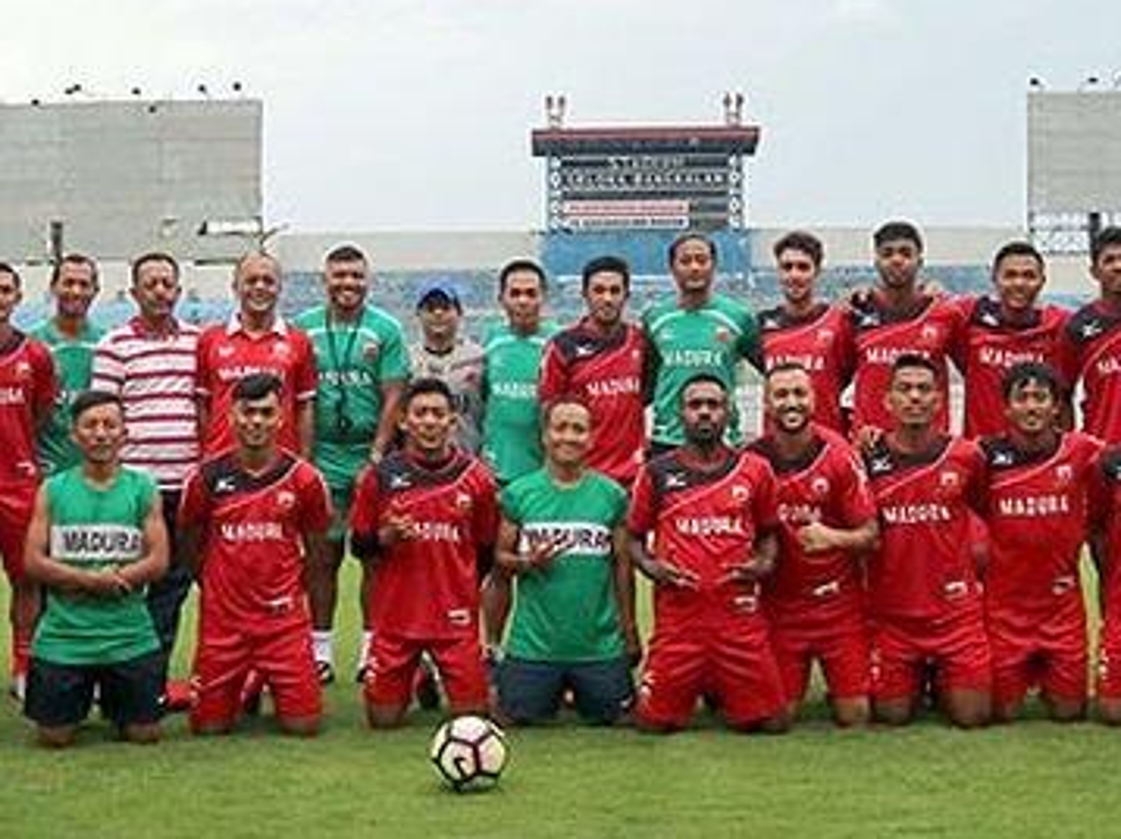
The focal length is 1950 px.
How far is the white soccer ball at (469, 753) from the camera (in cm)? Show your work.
Edges: (429, 753), (510, 753)
Physical span ≈ 24.6 cm
Apparent span = 510 - 429 = 81 px
Distance = focal length × physical span / apparent span = 1950 × 24.6 / 81 = 592.2 cm
